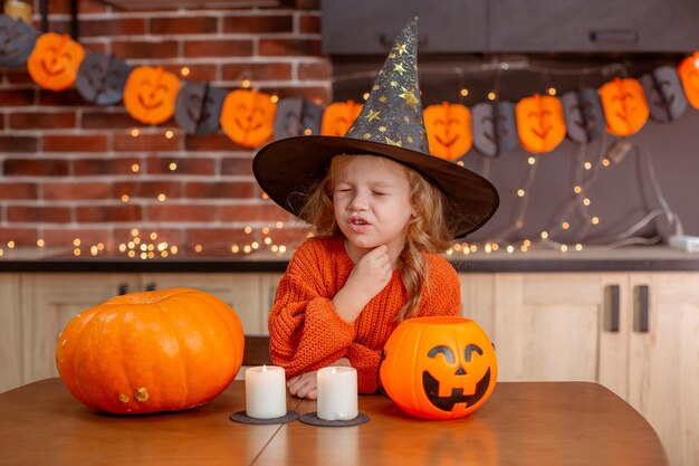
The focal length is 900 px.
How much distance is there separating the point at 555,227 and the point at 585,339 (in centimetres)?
60

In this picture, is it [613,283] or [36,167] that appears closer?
[613,283]

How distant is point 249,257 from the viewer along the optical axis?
2688mm

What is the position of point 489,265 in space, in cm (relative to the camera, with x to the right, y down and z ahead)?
(40, 9, 259)

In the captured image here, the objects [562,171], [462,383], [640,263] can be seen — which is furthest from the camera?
[562,171]

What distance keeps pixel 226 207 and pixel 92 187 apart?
483mm

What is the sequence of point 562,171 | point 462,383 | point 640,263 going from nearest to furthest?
point 462,383 < point 640,263 < point 562,171

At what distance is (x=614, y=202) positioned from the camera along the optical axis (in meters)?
3.12

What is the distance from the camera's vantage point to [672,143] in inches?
122

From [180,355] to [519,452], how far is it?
467 millimetres

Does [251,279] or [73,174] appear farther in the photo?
[73,174]

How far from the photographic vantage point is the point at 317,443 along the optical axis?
3.52ft

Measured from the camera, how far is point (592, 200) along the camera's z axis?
312 cm

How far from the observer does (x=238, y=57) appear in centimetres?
312

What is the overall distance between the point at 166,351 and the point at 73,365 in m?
0.13

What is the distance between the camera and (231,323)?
1.31 meters

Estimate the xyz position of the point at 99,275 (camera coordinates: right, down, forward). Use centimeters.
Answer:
(-74, 13, 268)

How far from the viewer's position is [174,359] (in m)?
1.21

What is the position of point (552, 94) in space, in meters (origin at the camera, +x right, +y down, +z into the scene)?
(0.70, -0.48, 3.10)

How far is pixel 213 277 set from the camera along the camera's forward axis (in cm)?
264

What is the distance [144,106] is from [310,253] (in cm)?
156

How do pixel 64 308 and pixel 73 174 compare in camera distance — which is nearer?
pixel 64 308

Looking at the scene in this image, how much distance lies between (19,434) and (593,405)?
763 mm
